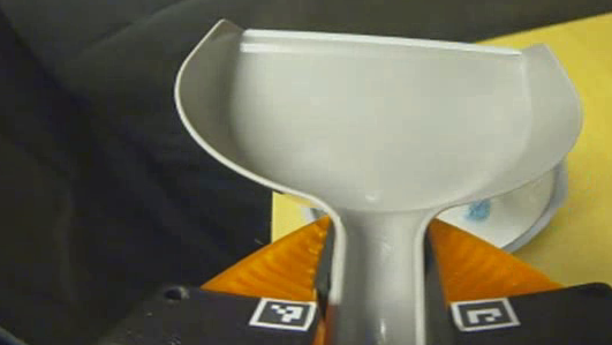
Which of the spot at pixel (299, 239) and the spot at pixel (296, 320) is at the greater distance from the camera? the spot at pixel (299, 239)
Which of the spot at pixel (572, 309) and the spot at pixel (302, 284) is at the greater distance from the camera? the spot at pixel (302, 284)
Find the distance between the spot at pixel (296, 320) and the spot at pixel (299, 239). around 4.6 cm
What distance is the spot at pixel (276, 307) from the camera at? around 8.2 cm
